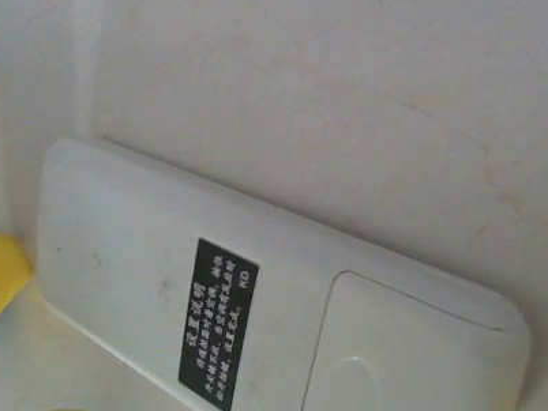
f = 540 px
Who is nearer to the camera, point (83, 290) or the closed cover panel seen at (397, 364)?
The closed cover panel seen at (397, 364).
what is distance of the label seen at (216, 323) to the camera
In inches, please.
4.6 inches.
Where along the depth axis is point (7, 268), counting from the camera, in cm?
17.3 centimetres.
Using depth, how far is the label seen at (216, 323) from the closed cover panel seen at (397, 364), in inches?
1.6 inches.
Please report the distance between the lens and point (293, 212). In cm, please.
12.2 centimetres.
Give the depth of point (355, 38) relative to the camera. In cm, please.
11.3 centimetres.
